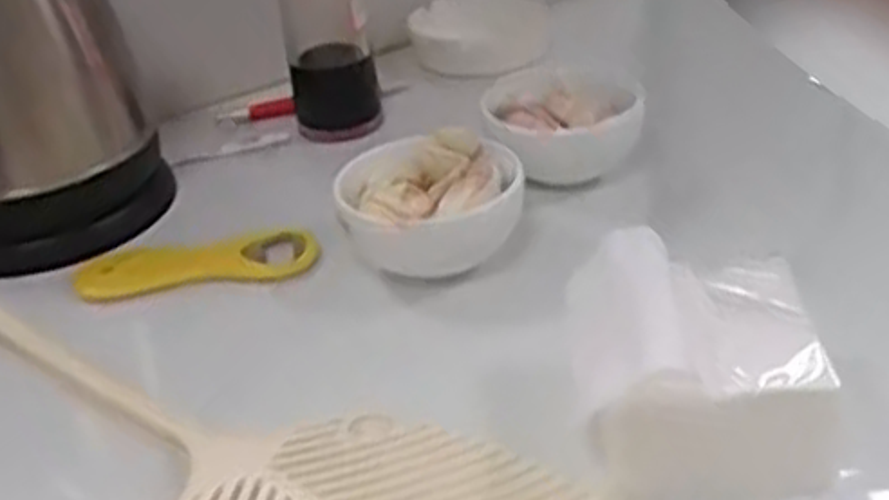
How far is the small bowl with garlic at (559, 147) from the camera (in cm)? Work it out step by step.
Edges: (480, 112), (645, 112)
Real span ≈ 9.8 cm
Span in pixels = 645 - 480 = 165 px
Focal length ≈ 1180 px
Depth = focal length · real span / span in pixels = 1180 · 9.8 / 165 = 70.1 cm
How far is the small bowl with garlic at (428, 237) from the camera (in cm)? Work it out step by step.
Edges: (333, 200), (524, 200)
Real span ≈ 10.2 cm
Span in pixels = 524 - 333 = 191 px
Depth = focal length · real span / span in pixels = 1180 · 10.2 / 191 = 63.0 cm
